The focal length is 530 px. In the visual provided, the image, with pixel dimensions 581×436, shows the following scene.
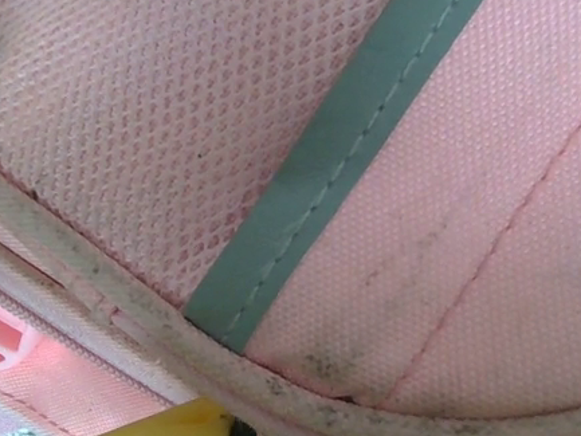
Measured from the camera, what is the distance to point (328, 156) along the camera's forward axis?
6.5 centimetres

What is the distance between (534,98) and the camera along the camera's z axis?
0.195 feet

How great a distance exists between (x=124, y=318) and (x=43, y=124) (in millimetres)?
29

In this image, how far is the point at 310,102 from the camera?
66 mm

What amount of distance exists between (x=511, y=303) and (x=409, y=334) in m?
0.013

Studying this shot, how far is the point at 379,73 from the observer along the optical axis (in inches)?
2.48

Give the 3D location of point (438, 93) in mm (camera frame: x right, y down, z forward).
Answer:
(18, -15, 62)

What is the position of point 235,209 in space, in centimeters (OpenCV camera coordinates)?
(-0.7, -0.1, 6.9)

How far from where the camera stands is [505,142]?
6.0cm

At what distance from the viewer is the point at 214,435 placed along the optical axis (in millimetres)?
74

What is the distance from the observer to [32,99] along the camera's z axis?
0.075 metres

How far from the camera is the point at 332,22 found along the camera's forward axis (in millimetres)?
65

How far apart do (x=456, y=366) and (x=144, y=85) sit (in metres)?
0.054

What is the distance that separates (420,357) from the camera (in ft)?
0.207

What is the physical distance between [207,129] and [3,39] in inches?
1.41

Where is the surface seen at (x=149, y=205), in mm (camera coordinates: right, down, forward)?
(-18, -2, 70)
